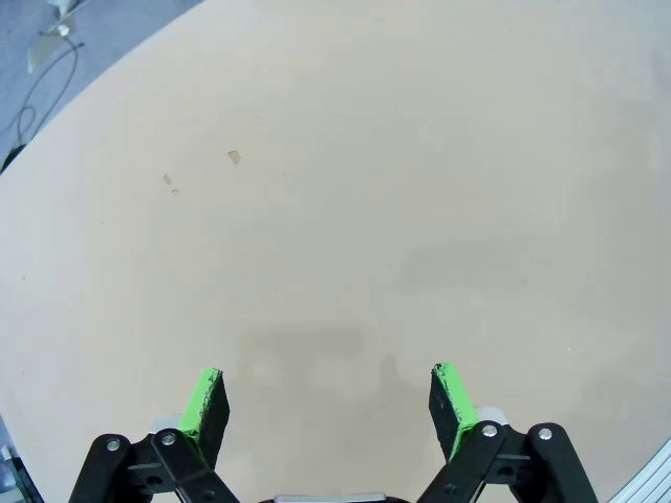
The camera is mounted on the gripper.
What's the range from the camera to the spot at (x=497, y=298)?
Roughly 24.4 centimetres.

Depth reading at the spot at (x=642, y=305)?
Roughly 23.0 centimetres.

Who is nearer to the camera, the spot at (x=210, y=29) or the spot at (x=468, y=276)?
The spot at (x=468, y=276).

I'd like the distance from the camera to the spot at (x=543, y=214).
Roughly 24.9 centimetres.

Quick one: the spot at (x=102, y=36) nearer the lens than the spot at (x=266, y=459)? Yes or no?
No.

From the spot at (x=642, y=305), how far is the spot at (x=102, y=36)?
Roughly 220.7 centimetres.

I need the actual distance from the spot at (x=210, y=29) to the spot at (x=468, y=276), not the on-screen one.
Roughly 31.4 centimetres.

